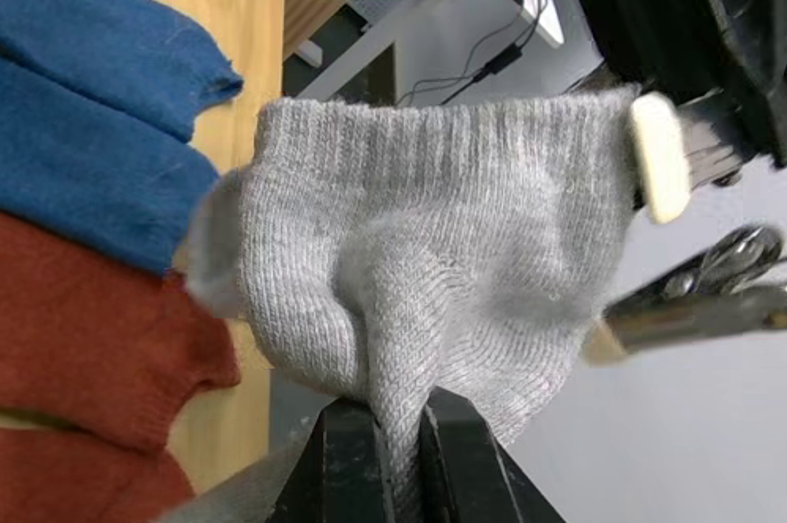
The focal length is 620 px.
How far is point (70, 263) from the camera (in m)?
0.269
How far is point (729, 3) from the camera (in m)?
0.114
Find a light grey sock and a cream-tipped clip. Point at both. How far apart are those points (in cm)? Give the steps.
Light grey sock: at (434, 279), depth ~ 10.1 cm
Cream-tipped clip: at (655, 136), depth ~ 10.9 cm
Offset in the image plane ~ 4.9 cm
Depth offset = 10.9 - 10.1 = 0.8 cm
Straight-line distance = sqrt(offset in the image plane**2 + depth offset**2) = sqrt(4.9**2 + 0.8**2) = 5.0 cm
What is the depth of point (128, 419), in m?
0.261
